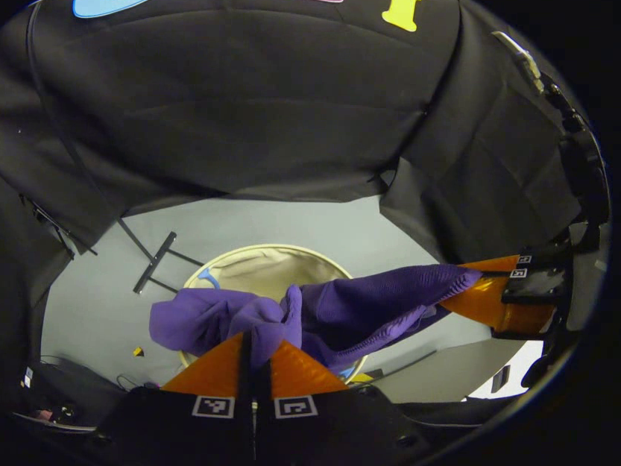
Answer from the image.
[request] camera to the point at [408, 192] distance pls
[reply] 1095 mm
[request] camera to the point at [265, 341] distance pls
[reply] 120 mm
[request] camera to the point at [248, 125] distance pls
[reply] 653 mm
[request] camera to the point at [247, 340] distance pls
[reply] 125 mm
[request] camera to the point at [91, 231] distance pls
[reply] 725 mm
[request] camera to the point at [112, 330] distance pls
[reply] 623 mm
